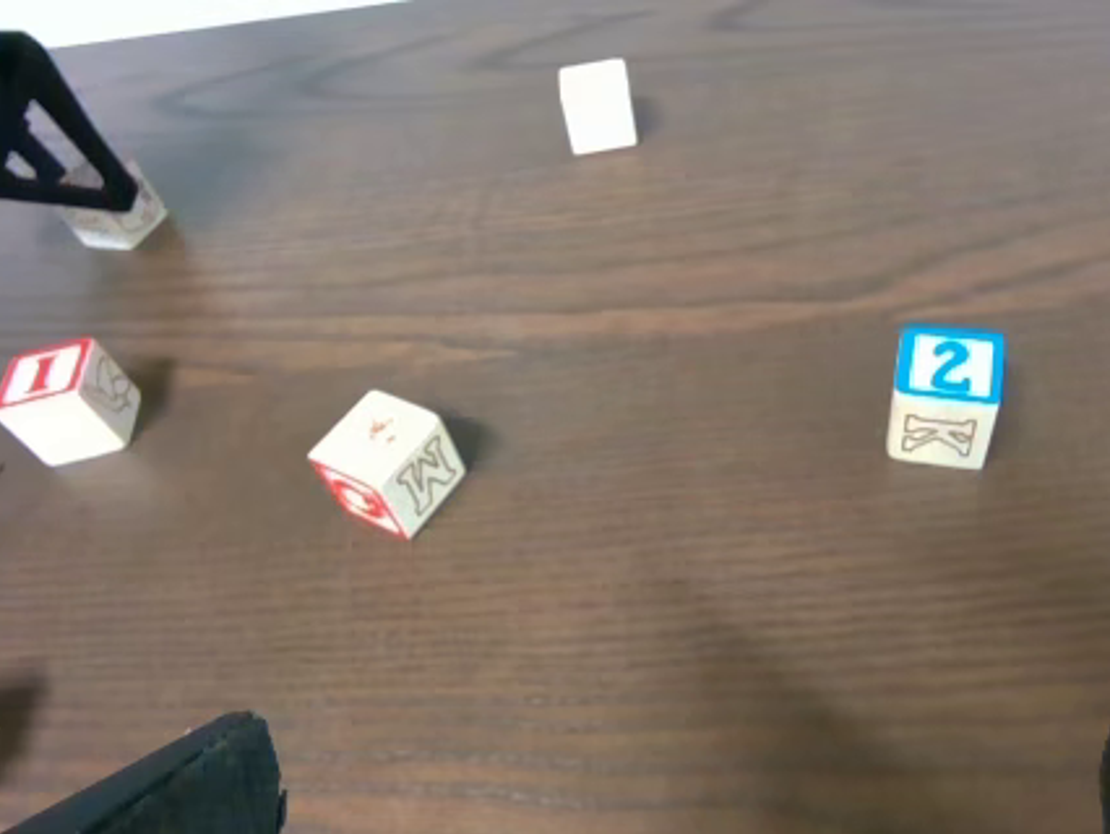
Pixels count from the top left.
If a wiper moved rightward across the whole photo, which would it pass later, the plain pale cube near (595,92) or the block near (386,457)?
the plain pale cube
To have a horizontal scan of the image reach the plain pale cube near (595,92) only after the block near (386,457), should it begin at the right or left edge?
left
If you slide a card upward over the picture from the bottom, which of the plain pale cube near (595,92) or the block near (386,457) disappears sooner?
the block
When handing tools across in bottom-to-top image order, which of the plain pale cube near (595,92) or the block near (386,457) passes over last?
the plain pale cube
